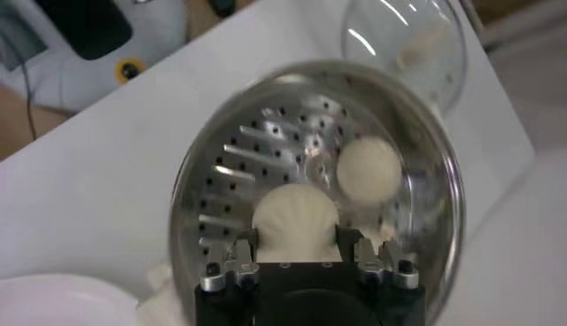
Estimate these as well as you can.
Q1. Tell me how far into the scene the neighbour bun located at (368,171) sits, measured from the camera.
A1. Approximately 32.3 centimeters.

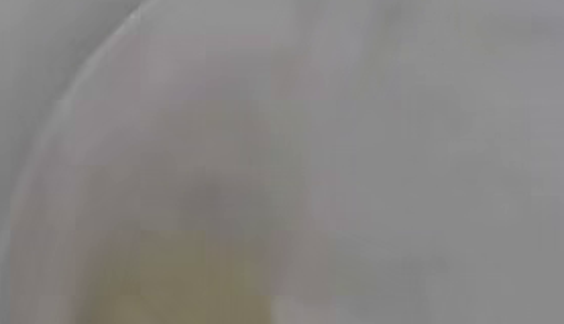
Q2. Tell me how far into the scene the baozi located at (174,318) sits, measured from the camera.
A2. Approximately 25.9 centimeters.

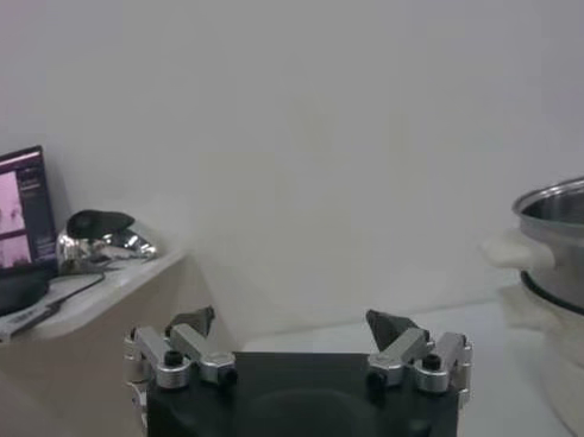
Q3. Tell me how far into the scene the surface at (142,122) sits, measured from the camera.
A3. Approximately 72.9 centimeters.

